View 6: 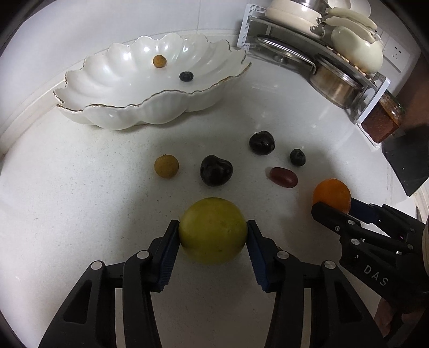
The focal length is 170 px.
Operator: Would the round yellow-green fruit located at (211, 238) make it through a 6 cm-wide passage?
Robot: yes
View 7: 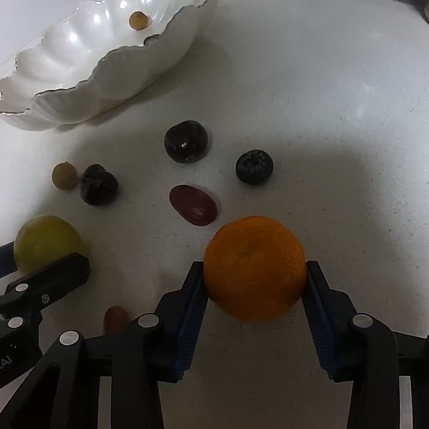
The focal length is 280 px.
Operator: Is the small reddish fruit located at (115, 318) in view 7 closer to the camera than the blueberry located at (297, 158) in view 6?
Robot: yes
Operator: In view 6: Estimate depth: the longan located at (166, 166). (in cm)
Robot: 14.4
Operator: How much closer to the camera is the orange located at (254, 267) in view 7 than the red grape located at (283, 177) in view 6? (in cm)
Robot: 5.9
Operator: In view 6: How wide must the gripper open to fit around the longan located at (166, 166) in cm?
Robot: 2.3
